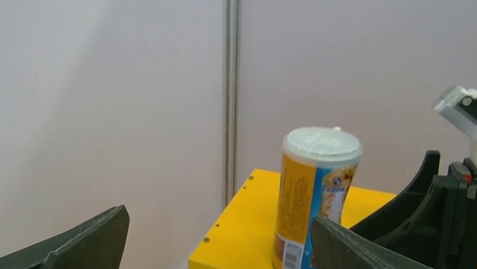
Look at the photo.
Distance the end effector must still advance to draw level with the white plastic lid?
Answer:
Close to 4.2 inches.
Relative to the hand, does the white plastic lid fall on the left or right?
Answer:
The answer is right.
